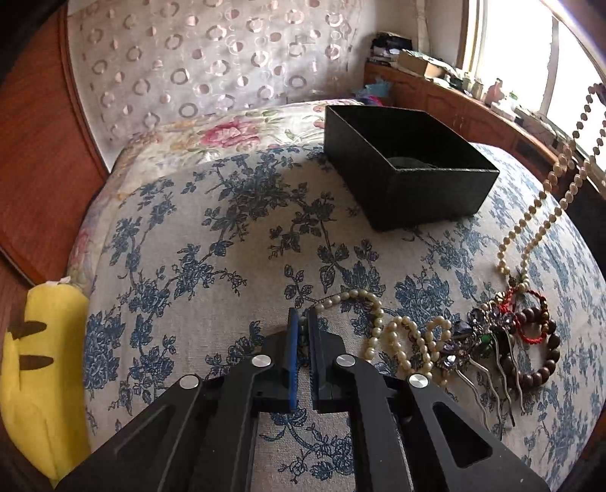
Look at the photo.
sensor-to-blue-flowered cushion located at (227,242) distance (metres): 0.163
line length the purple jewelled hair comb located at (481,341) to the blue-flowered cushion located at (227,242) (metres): 0.186
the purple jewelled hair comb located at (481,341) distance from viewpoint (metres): 0.106
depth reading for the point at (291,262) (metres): 0.153
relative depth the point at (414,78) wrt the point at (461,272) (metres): 1.029
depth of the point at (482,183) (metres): 0.145
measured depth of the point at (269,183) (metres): 0.204
